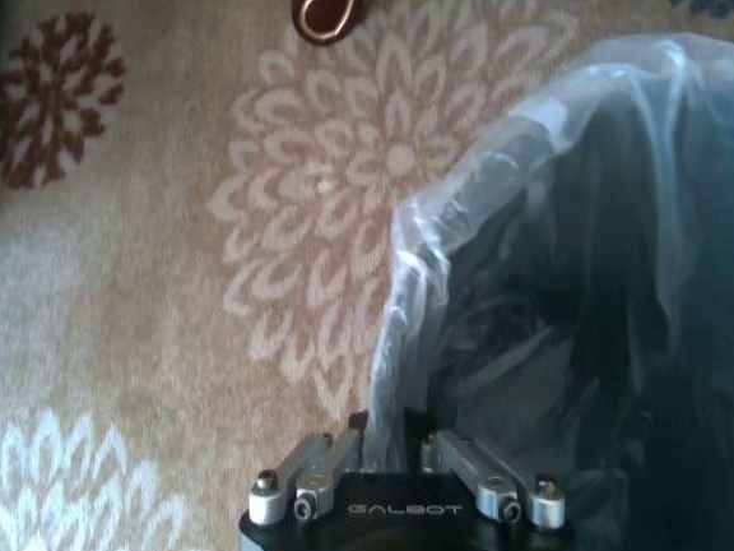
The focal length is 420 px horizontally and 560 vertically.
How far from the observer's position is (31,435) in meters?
0.518

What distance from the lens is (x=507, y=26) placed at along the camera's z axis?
511 millimetres

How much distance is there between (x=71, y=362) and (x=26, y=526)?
15.5 cm

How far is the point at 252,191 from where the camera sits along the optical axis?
1.749 ft

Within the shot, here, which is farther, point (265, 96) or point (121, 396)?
point (265, 96)

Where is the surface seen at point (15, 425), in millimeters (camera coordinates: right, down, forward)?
(-445, 143, 521)

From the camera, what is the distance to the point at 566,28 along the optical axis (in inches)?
19.46

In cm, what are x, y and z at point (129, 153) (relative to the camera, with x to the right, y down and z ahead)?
(-33.4, -12.8, 58.3)

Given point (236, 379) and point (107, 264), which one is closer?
point (236, 379)

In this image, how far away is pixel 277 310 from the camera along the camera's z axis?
499mm

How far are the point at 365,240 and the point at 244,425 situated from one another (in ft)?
0.703

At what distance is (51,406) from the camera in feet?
1.699

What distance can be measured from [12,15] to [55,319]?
39.5cm

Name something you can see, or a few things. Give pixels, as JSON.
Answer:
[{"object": "trash bin", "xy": [595, 296]}]

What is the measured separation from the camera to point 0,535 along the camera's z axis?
0.506 metres

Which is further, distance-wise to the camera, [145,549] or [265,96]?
[265,96]

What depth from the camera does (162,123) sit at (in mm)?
586

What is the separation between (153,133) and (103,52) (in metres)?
0.159
